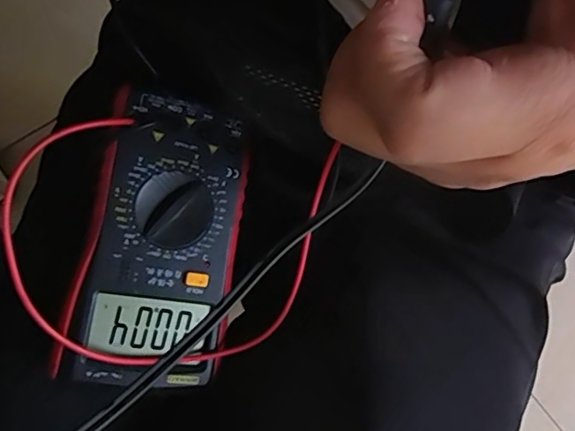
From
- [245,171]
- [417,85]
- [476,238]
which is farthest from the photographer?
[245,171]

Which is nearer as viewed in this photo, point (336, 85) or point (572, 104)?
point (572, 104)

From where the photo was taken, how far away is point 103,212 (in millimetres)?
291

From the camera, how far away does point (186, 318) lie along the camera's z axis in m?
0.307

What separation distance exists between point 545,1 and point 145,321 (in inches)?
9.59

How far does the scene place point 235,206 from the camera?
0.319 meters

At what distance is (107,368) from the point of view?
288 millimetres

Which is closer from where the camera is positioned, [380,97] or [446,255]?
[380,97]

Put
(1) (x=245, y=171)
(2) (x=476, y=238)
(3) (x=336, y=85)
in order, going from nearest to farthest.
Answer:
(3) (x=336, y=85) → (2) (x=476, y=238) → (1) (x=245, y=171)

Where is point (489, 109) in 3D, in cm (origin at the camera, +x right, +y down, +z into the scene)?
(4.7, -2.4, 12.5)

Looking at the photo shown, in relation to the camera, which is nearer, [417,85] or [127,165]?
[417,85]

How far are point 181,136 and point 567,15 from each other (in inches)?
8.53

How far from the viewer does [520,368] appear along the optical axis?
29.5 cm

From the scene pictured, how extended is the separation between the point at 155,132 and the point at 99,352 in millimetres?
120

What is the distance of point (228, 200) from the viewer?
31.6 centimetres

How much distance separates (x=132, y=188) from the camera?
29.6 centimetres

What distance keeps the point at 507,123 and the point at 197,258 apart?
0.704ft

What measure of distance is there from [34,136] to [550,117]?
94.1cm

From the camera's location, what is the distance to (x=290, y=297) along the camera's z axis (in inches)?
12.04

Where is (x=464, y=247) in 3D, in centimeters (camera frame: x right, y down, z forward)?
(9.4, 1.7, 28.7)

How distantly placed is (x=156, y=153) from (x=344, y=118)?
7.10 inches

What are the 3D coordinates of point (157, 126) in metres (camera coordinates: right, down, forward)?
(-0.071, -0.049, 0.301)

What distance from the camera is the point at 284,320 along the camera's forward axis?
1.006 feet
